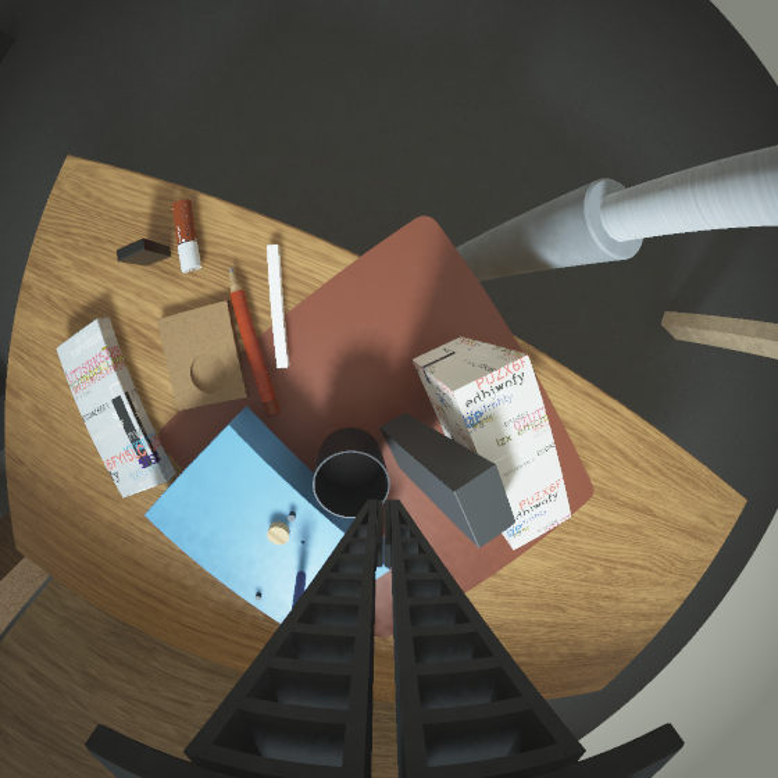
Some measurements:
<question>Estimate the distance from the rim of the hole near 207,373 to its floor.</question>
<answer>0.5 cm</answer>
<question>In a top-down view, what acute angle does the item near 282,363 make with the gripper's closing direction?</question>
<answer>86°</answer>
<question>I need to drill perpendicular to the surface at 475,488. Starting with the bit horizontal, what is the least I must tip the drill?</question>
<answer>79°</answer>
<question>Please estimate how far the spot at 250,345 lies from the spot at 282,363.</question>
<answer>3.2 cm</answer>
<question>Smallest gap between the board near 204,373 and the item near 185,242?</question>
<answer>3.3 cm</answer>
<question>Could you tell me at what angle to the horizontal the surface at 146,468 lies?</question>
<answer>0°</answer>
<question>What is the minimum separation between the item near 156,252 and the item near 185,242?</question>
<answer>1.3 cm</answer>
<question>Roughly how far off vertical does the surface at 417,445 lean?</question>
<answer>0°</answer>
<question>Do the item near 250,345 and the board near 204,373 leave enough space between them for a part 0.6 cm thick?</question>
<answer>nope</answer>
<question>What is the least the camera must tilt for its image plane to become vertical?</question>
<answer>76°</answer>
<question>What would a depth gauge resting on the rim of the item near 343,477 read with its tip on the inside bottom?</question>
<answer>5.2 cm</answer>
